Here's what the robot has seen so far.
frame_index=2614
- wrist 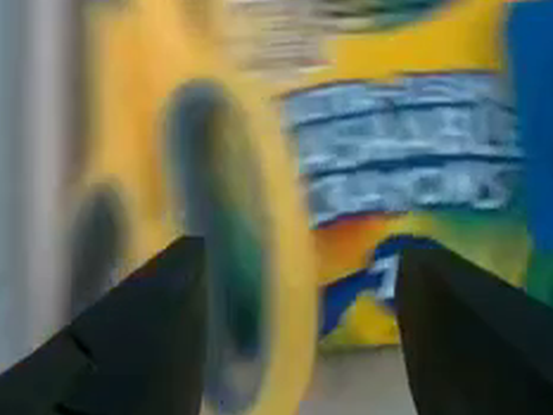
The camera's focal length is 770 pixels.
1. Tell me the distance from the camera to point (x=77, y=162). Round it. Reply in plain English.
The camera depth at point (x=77, y=162) is 18 centimetres.
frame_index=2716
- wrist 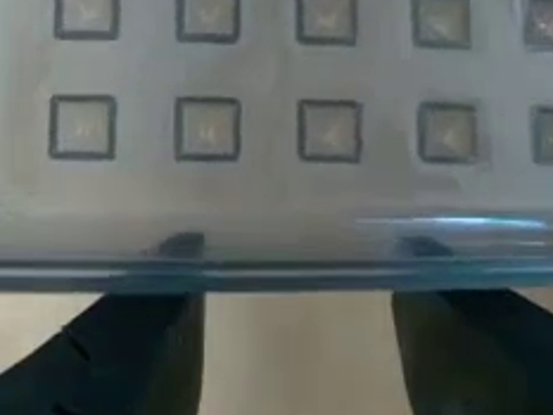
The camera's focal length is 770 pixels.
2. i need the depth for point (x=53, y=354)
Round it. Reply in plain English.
Looking through the camera, point (x=53, y=354) is about 7 centimetres away.
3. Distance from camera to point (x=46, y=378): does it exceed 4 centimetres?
yes
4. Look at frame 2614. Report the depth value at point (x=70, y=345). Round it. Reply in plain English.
Point (x=70, y=345) sits 7 centimetres from the camera.
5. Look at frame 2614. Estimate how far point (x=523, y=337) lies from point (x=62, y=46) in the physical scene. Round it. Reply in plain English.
The direct distance between point (x=62, y=46) and point (x=523, y=337) works out to 14 centimetres.
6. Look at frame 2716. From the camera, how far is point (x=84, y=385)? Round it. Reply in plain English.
Point (x=84, y=385) lies at roughly 7 centimetres from the camera.
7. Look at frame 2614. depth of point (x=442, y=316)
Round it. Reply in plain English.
The photo places point (x=442, y=316) at a depth of 9 centimetres.
